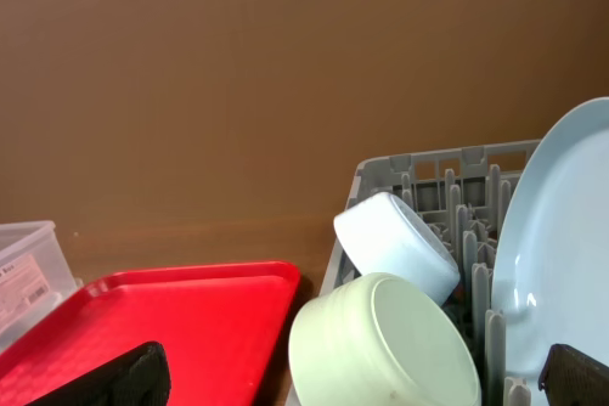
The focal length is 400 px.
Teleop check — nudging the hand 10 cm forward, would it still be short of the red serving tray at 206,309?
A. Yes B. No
A
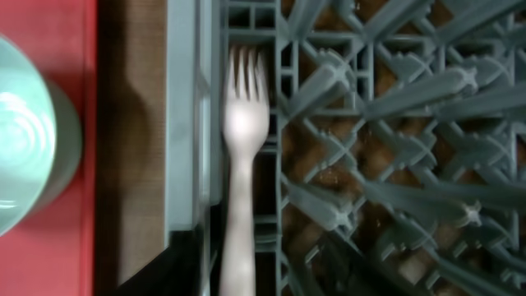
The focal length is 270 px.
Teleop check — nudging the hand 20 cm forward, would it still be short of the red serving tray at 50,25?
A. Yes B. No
B
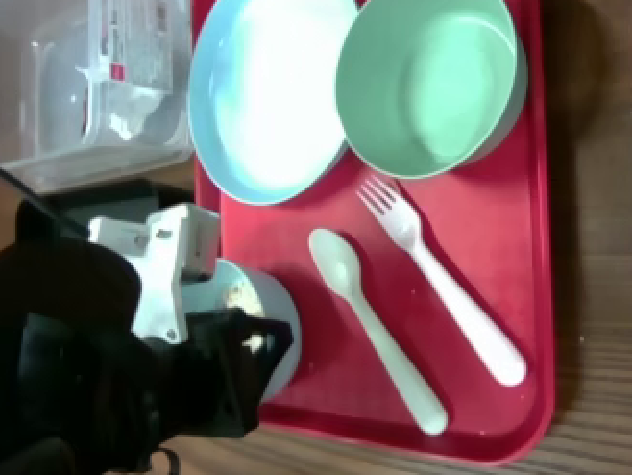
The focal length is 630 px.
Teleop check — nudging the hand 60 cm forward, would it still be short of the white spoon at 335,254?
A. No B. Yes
A
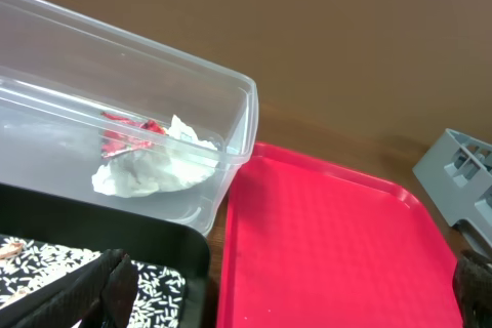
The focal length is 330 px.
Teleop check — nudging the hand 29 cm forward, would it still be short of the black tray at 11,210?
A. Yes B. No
B
